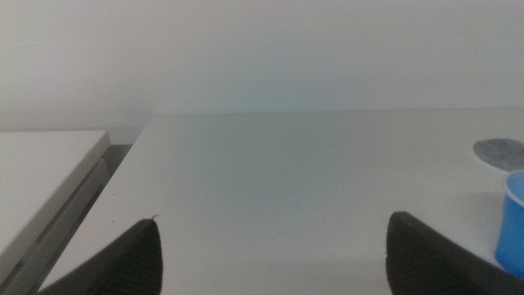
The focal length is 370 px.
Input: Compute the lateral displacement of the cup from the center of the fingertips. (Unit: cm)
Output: right: 20.2 cm
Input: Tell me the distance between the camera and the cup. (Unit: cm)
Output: 30.9 cm
